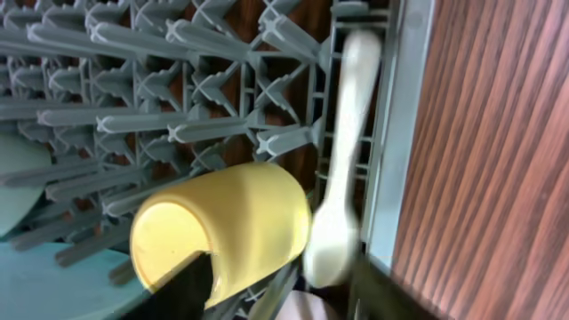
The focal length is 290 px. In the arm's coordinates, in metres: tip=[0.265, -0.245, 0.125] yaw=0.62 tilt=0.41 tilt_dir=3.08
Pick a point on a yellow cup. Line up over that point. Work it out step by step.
Yellow cup: pixel (241, 223)
Going straight down, the gripper lands at: (332, 186)
Offset right in the picture ≈ -0.029 m
Offset up in the picture ≈ 0.000 m
Picture right, in the arm's axes = (cos(yaw), sin(yaw)) = (cos(0.62), sin(0.62)) = (0.814, 0.581)
Picture up, in the arm's axes = (-sin(yaw), cos(yaw)) = (-0.581, 0.814)
Move = offset right * picture right + offset up * picture up = -0.029 * (0.814, 0.581) + 0.000 * (-0.581, 0.814) = (-0.024, -0.017) m
New position = tip + move = (0.265, -0.245) + (-0.024, -0.017) = (0.241, -0.262) m
Distance to move = sqrt((-0.024)^2 + (-0.017)^2) = 0.029 m
Already lined up (within 0.02 m)? 0.029 >= 0.02, so no
